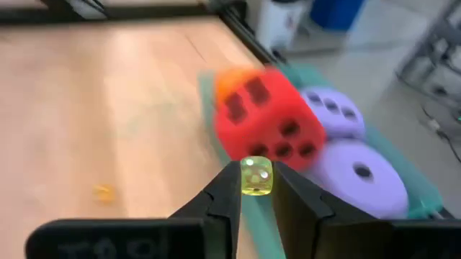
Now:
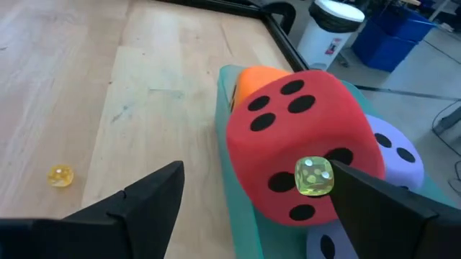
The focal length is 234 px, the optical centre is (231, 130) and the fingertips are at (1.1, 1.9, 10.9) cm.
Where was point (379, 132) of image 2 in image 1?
[328, 97]
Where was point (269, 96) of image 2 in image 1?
[240, 95]
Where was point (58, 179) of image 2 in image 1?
[102, 194]
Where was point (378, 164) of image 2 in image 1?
[318, 129]
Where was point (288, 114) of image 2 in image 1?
[254, 105]
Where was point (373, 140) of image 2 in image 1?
[311, 113]
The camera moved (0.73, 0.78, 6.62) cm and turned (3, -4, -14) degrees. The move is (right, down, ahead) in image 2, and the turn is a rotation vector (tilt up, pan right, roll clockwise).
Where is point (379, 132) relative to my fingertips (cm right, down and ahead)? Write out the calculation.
Match in image 1: (328, 97)
Lens distortion: small
Corrected for the turn = (328, 97) rotated by (-3, 4, 14) degrees = (351, 136)
Disparity in x = 351 − 379 = -28 px
Pixels from centre = 351 − 231 = 120 px
Depth = (focal length × move right − pixels from centre × move ahead) / disparity = (234 × 0.73 − 120 × 6.62) / (-28) = (170.82 − 794.4) / (-28) = -623.58 / (-28) = 22.3 cm
Right of the camera ≈ 14.3 cm
Down from the camera ≈ 0.2 cm
From the fingertips = (right, down, depth) − fingertips = (14.3, 0.2, 22.3) − (1.1, 1.9, 10.9) = (13.2, -1.7, 11.4) cm
Between the fingers? no
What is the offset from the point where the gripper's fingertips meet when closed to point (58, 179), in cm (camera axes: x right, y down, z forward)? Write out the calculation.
Match in image 1: (102, 194)
Lens distortion: small
Corrected for the turn = (102, 194) rotated by (-3, 4, 14) degrees = (108, 174)
Disparity in x = 108 − 58 = 50 px
Pixels from centre = 108 − 231 = -123 px
Depth = (focal length × move right − pixels from centre × move ahead) / disparity = (234 × 0.73 − (-123) × 6.62) / 50 = (170.82 − (-814.26)) / 50 = 985.08 / 50 = 19.7 cm
Right of the camera ≈ -14.8 cm
Down from the camera ≈ 4.2 cm
From the fingertips = (right, down, depth) − fingertips = (-14.8, 4.2, 19.7) − (1.1, 1.9, 10.9) = (-15.9, 2.3, 8.8) cm
Between the fingers? no
